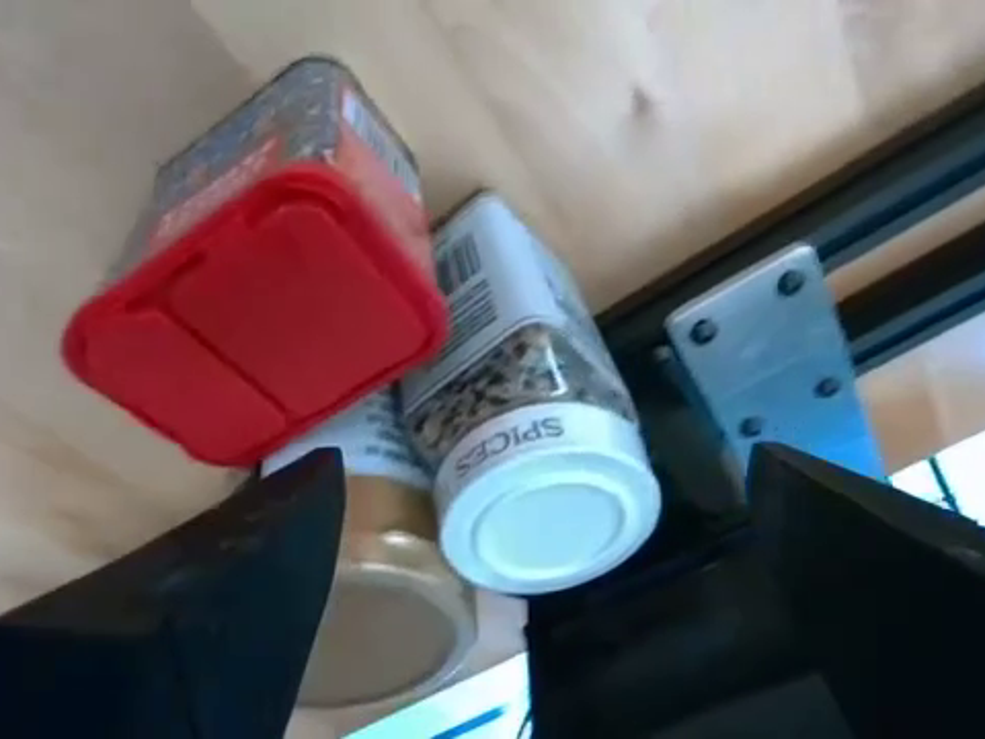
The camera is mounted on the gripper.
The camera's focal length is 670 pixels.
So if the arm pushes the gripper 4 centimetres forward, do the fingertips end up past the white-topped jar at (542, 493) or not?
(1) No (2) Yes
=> (2)
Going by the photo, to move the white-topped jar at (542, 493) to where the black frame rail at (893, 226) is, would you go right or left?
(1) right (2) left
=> (1)
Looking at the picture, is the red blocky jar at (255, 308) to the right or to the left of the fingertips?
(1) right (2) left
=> (2)
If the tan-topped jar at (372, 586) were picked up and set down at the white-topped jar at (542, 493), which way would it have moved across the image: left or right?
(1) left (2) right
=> (2)
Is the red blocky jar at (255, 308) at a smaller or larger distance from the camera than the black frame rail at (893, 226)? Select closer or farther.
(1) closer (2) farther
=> (1)
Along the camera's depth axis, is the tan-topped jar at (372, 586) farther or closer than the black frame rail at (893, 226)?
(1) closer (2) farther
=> (1)
